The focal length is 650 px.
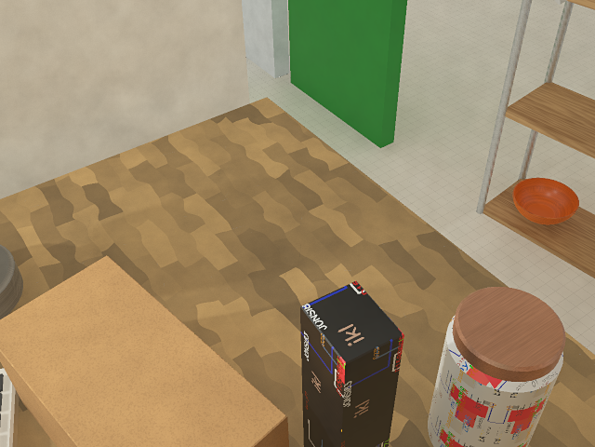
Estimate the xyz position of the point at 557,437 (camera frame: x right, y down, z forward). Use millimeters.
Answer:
(202, 166, 510)

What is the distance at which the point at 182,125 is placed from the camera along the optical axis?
917mm

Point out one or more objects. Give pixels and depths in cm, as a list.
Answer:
- jar [495,370]: 40.1 cm

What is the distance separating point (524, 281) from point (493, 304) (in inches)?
43.61

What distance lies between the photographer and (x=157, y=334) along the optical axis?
1.530 ft

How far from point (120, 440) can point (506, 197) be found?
142.8 centimetres

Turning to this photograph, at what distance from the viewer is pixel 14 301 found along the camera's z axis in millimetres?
611

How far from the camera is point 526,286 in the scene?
4.792ft

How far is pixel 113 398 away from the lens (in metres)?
0.429

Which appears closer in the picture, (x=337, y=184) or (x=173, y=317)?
(x=173, y=317)

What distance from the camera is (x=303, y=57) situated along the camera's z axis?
6.537 ft

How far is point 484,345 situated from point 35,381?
0.297 m

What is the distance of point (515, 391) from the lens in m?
0.407

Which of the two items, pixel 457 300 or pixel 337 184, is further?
pixel 337 184

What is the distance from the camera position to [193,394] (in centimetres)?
43.0

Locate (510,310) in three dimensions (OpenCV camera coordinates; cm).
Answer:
(14.0, 5.7, 42.9)

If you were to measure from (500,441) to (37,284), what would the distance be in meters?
0.448

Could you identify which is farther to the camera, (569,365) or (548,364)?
(569,365)
